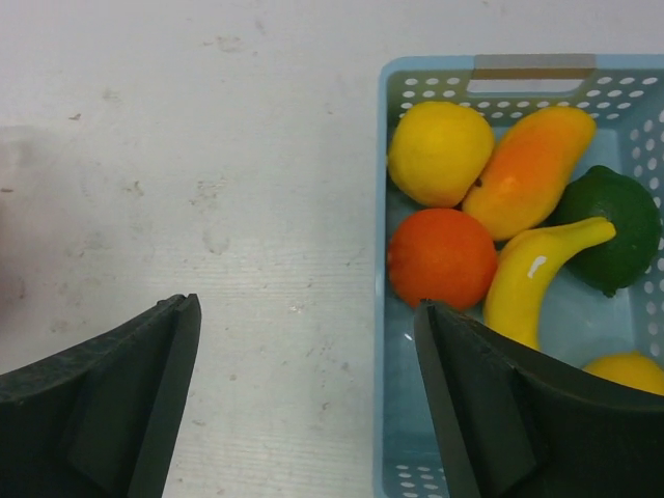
The range from the camera to pixel (261, 79) is 41 centimetres.
When pixel (631, 474) and pixel (77, 195) are compared by distance to the camera, the closer is pixel (631, 474).
Seen from the camera, pixel (239, 336) lies at a depth of 37 centimetres.
In this image, the depth of pixel (167, 213) is roughly 39 centimetres.
In this image, the depth of pixel (154, 252) is roughly 38 centimetres.
From the lens, pixel (481, 30) is about 40 centimetres away.
Pixel (77, 195) lies at a distance from pixel (261, 79) of about 20 centimetres.
